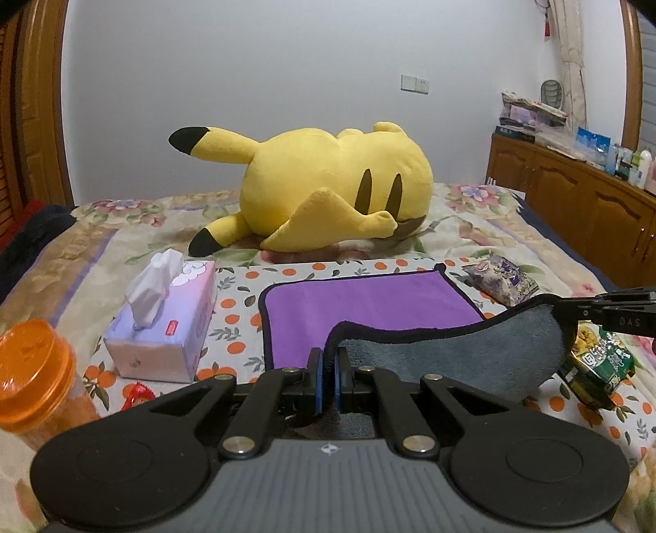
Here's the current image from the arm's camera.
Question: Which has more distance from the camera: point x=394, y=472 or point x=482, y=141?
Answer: Point x=482, y=141.

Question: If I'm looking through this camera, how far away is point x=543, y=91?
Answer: 1.40 m.

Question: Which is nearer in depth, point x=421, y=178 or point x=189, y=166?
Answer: Point x=421, y=178.

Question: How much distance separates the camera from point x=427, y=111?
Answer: 1.48 m.

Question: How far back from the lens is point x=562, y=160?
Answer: 1.11 m.

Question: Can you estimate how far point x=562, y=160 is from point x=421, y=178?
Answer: 1.20 m.

